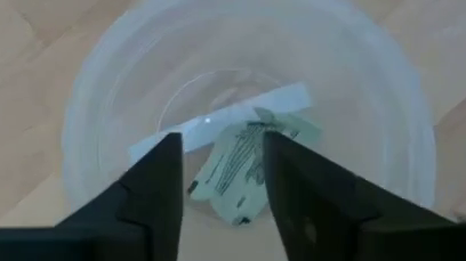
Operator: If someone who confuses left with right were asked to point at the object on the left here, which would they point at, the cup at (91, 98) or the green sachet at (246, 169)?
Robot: the green sachet
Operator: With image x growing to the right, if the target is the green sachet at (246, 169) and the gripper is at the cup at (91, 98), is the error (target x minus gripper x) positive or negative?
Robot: positive
